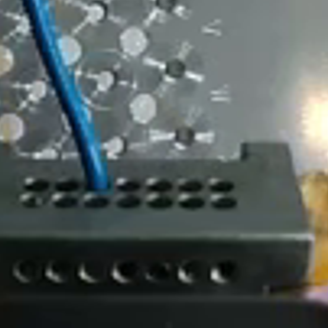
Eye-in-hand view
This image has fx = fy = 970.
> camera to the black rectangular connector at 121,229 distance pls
around 11.1 centimeters
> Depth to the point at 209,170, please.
around 12.2 centimeters
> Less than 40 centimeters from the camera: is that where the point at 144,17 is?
yep
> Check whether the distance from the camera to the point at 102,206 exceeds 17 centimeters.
nope
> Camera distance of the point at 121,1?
around 28.4 centimeters
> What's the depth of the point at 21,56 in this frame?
around 28.1 centimeters
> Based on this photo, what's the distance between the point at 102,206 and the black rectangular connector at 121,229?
around 0.6 centimeters
